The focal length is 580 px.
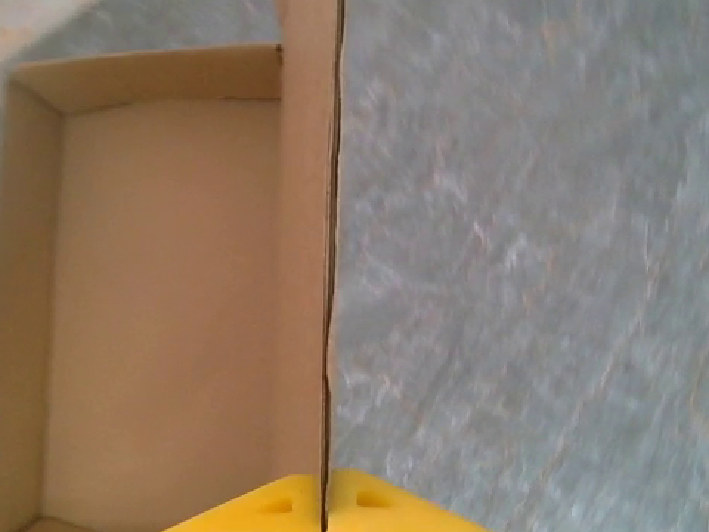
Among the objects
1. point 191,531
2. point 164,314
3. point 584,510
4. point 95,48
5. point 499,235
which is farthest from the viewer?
point 95,48

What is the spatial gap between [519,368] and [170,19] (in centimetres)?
37.0

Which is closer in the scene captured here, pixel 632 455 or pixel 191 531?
pixel 191 531

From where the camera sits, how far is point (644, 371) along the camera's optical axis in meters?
0.387

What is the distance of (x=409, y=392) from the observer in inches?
14.77

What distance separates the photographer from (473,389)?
0.378 metres

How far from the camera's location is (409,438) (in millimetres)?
366

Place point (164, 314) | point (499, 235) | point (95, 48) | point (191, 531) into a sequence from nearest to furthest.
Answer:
point (191, 531)
point (164, 314)
point (499, 235)
point (95, 48)

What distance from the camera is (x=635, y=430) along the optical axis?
375 mm

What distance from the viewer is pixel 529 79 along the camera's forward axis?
0.452m

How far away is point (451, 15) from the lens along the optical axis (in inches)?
18.38

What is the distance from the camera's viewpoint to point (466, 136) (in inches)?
17.09

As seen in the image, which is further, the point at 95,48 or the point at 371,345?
the point at 95,48

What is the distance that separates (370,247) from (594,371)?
0.550 feet

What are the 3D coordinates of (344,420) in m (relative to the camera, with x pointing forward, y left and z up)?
(0.368, 0.006, -0.099)

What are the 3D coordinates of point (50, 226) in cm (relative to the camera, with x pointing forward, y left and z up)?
(33.5, 18.1, 2.3)

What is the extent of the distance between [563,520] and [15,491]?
1.064 feet

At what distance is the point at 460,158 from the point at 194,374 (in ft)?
0.799

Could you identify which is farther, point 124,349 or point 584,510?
point 584,510

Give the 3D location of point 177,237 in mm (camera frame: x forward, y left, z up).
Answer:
(319, 98, 16)

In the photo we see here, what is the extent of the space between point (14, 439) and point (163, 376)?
3.79 inches

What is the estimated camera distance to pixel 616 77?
0.456 m

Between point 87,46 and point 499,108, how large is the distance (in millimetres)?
321
